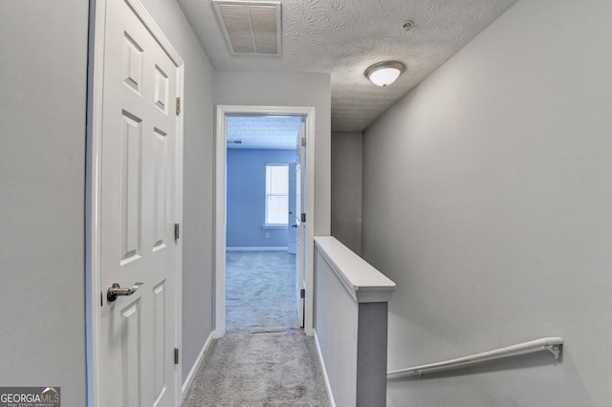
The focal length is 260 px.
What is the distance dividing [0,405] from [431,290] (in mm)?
2686

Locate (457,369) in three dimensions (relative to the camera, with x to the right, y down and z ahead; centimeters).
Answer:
(117, 129, 204)

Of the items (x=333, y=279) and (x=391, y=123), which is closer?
(x=333, y=279)

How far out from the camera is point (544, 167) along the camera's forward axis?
1.40 m

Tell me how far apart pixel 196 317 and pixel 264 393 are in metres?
0.70

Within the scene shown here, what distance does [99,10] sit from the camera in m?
0.88

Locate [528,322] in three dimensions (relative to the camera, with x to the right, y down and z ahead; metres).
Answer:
(1.26, 0.68, 1.50)

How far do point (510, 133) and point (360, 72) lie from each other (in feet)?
4.47

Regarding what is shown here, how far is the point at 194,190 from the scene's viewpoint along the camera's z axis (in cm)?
191

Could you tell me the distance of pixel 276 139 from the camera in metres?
5.66

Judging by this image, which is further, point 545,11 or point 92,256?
point 545,11

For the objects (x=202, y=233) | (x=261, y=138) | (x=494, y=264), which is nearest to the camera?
(x=494, y=264)

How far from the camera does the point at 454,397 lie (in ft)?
6.79

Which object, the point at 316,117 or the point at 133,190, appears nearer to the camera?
the point at 133,190

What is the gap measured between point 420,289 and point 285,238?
14.1 feet

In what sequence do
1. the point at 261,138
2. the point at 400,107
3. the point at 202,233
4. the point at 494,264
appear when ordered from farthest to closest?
the point at 261,138 → the point at 400,107 → the point at 202,233 → the point at 494,264

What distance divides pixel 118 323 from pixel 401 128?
3222 mm

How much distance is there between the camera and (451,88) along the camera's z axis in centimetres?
222

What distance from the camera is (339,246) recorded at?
1.90 meters

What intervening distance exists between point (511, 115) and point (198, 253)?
230 cm

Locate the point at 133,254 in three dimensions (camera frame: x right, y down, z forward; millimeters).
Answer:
(-746, 221, 1140)

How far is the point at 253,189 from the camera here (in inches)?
259

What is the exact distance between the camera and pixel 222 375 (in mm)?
1891
